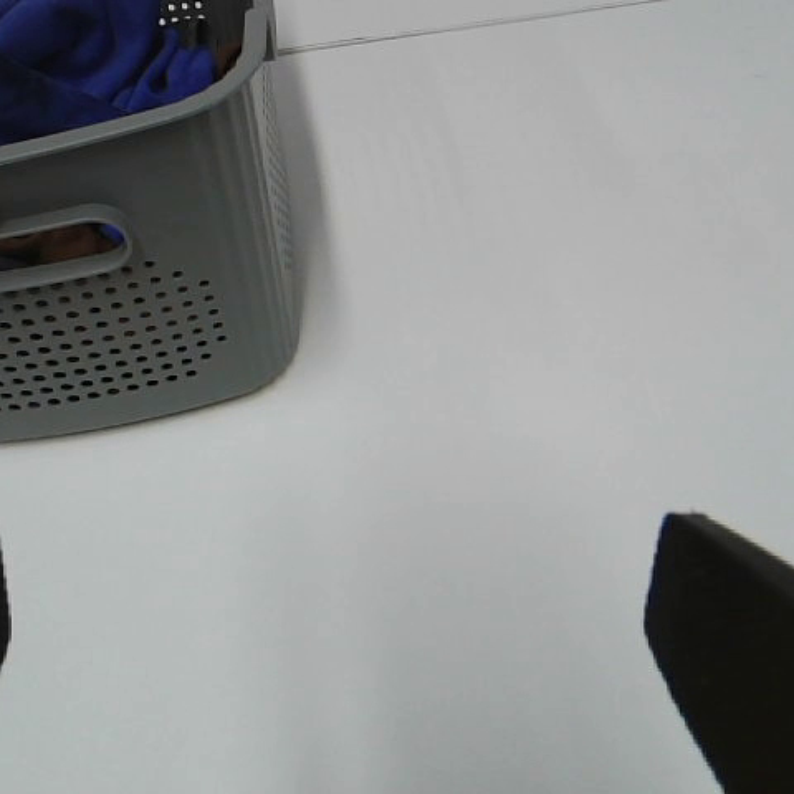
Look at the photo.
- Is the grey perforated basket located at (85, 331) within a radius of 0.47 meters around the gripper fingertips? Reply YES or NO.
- YES.
